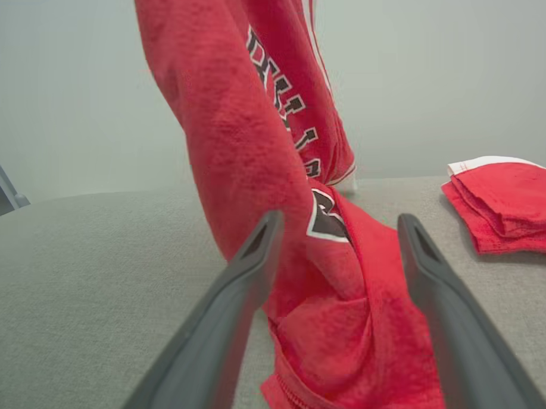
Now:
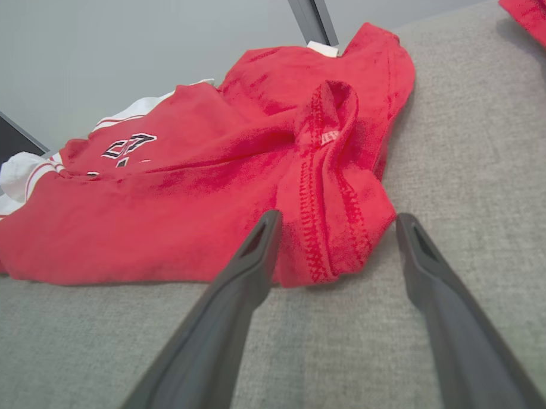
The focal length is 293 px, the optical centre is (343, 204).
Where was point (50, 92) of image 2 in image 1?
[53, 146]
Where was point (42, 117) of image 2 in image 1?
[28, 163]
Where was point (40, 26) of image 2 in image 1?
[77, 95]
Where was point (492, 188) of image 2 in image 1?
hidden
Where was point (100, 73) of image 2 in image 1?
[114, 144]
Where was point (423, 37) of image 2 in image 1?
[399, 193]
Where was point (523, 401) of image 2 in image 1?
on the gripper
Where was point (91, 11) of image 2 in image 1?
[133, 99]
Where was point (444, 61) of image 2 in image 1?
[412, 212]
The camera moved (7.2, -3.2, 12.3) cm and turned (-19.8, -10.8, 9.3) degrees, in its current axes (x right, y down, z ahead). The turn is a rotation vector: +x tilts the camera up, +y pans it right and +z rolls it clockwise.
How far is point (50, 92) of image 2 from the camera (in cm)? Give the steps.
Same point in image 1: (53, 146)
Lens distortion: too large to triangulate
Estimated depth ≈ 76.5 cm
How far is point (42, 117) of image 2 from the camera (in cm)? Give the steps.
Same point in image 1: (28, 163)
Lens distortion: too large to triangulate
Estimated depth ≈ 84.5 cm
